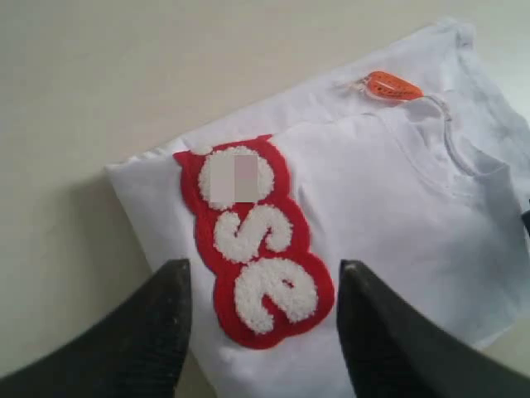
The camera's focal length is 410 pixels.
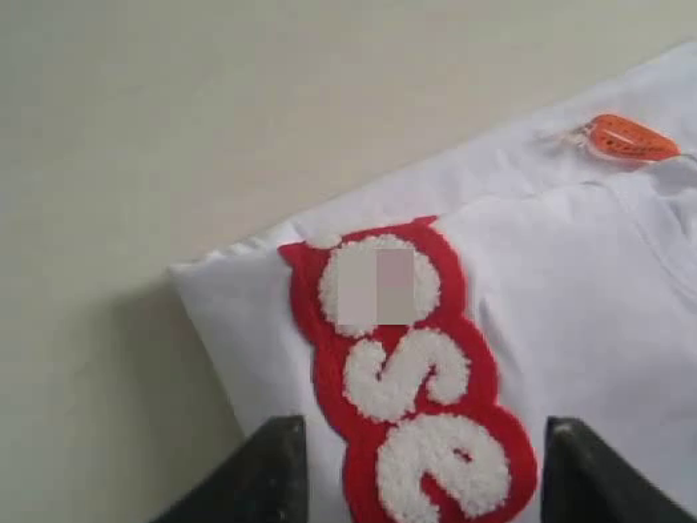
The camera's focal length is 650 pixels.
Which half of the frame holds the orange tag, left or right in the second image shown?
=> right
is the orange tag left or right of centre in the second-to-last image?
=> right
